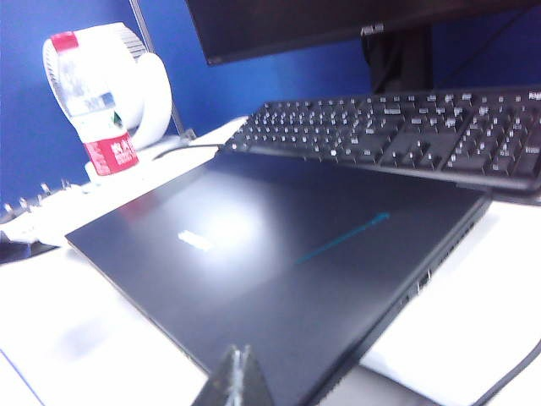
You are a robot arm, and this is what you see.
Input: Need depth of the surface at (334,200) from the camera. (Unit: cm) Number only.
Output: 34.0
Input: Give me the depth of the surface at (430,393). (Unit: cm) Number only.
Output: 19.1
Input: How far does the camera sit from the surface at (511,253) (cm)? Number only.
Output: 26.5
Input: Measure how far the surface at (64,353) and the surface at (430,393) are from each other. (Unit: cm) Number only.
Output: 26.1
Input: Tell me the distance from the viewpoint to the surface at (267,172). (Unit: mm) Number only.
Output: 439
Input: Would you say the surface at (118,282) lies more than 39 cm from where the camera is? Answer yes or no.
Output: no
